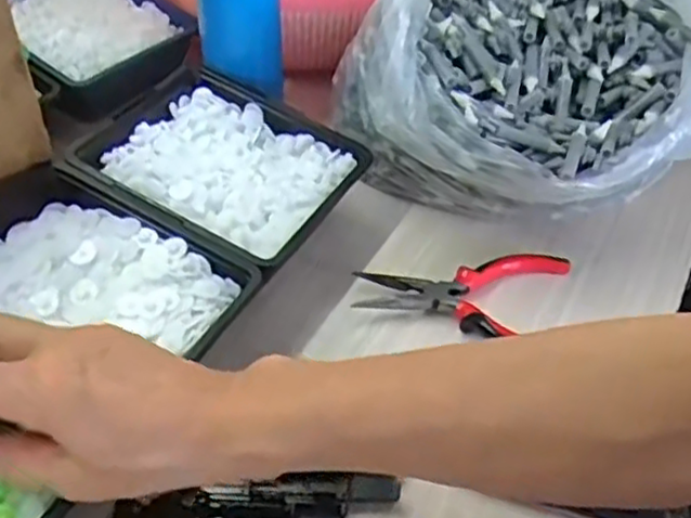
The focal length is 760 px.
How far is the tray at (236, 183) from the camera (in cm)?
53.4
